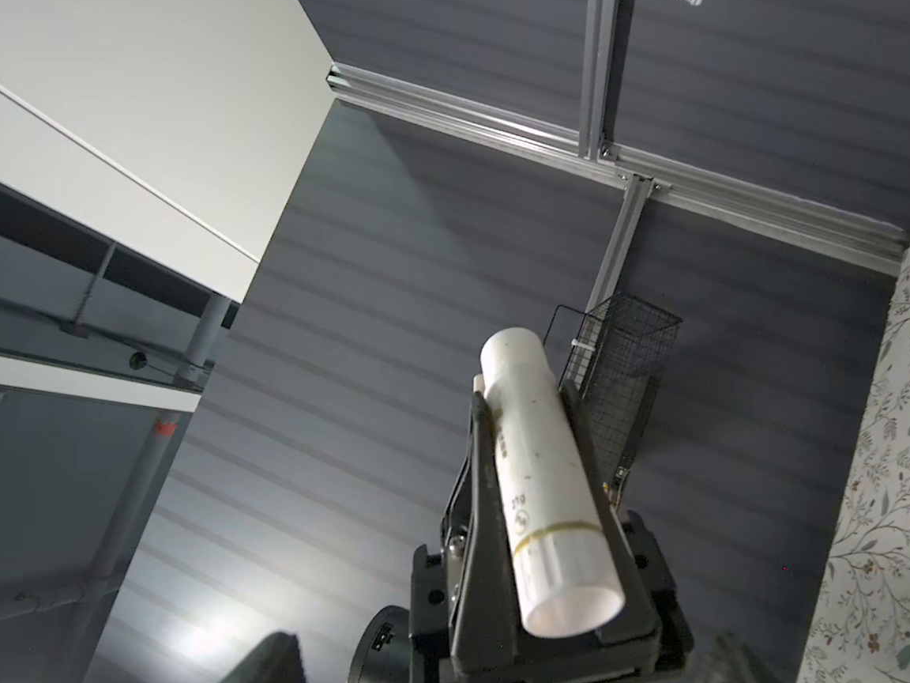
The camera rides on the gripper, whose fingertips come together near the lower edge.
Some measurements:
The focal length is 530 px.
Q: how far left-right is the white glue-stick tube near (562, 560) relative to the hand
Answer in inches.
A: right 0.6 inches
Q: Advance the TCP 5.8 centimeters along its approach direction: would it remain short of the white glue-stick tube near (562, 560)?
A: no
